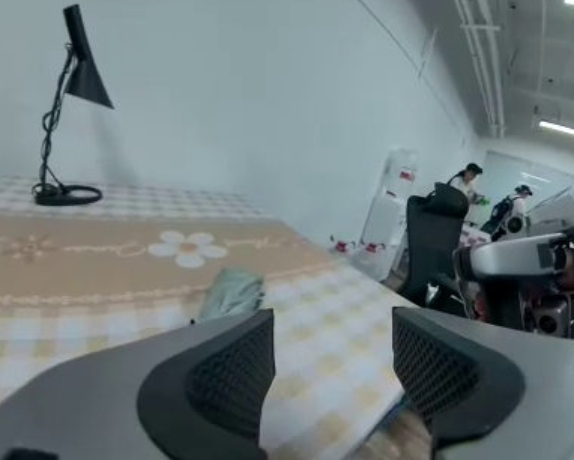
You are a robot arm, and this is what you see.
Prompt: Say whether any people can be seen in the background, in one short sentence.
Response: Yes, there are people in the background.

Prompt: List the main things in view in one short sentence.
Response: I can see a black lamp, a table with a checked and floral cloth, a crumpled greyish-green item, a black chair, people in the background and the gripper's jaws.

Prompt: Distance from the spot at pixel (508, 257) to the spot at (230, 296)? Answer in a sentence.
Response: It's about 32.8cm.

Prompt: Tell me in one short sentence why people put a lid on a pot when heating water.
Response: A lid keeps heat in, so the water boils sooner.

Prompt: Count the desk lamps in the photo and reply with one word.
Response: One

